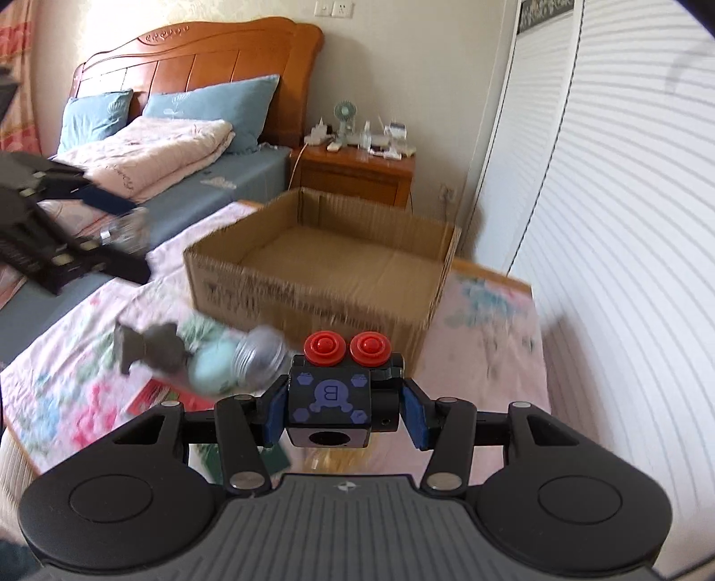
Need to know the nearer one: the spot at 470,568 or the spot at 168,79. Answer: the spot at 470,568
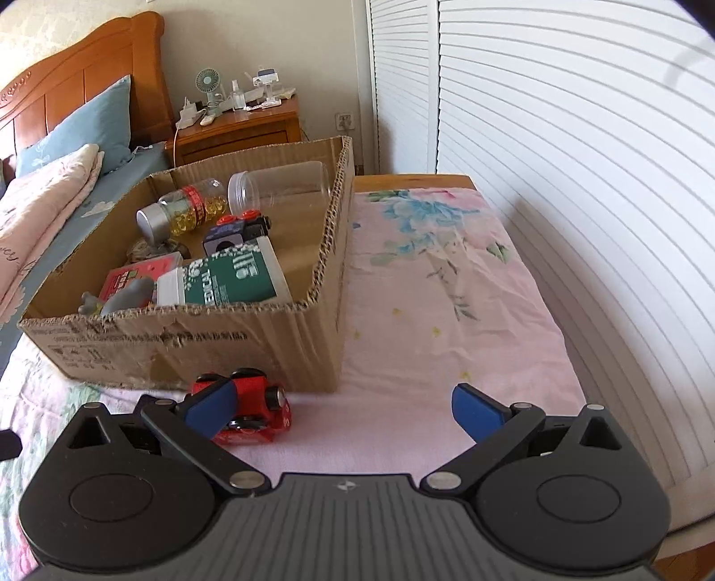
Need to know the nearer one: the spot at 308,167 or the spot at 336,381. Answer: the spot at 336,381
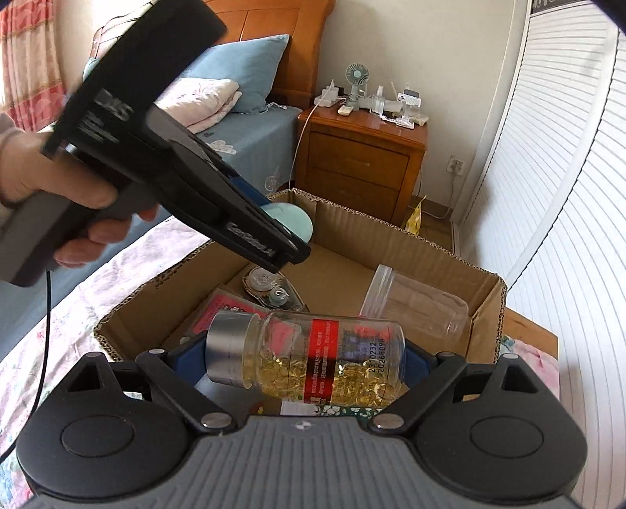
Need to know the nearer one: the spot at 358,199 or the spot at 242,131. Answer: the spot at 242,131
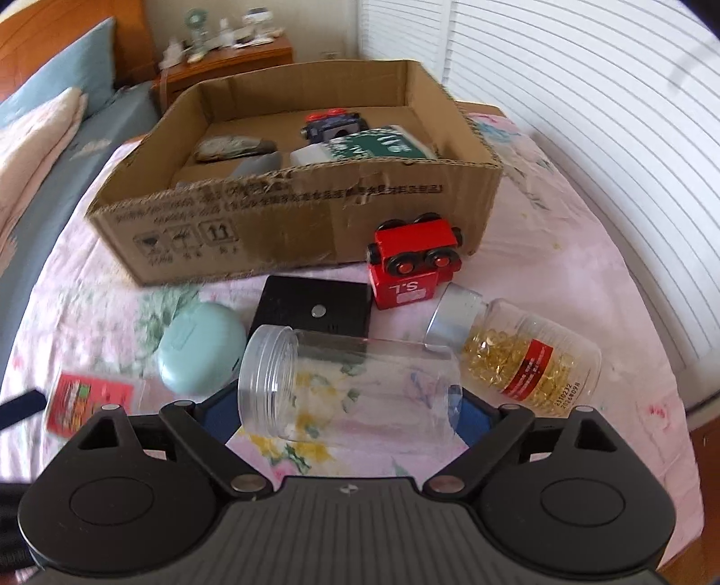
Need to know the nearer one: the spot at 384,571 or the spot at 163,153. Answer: the spot at 384,571
